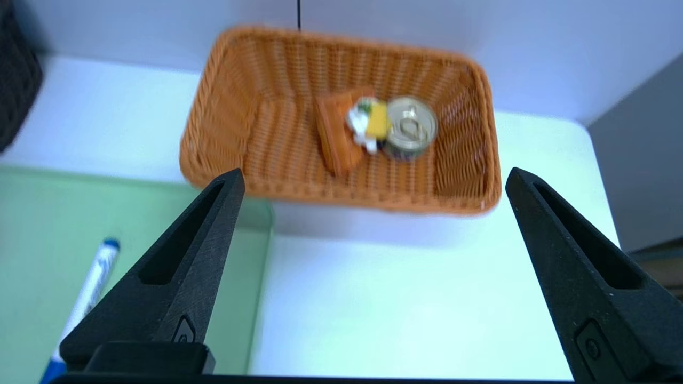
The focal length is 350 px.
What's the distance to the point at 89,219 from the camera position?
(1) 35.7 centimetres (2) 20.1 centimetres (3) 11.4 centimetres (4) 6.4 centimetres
(1) 35.7 centimetres
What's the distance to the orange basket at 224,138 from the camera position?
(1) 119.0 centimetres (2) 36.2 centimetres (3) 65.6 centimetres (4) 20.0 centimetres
(2) 36.2 centimetres
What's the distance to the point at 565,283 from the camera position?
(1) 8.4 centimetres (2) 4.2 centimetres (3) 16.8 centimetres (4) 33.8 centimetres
(1) 8.4 centimetres
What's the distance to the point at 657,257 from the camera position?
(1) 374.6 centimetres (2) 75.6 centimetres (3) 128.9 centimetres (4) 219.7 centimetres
(2) 75.6 centimetres
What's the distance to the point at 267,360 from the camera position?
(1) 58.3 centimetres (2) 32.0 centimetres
(2) 32.0 centimetres
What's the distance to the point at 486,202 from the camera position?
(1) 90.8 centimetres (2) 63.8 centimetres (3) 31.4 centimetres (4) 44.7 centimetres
(3) 31.4 centimetres
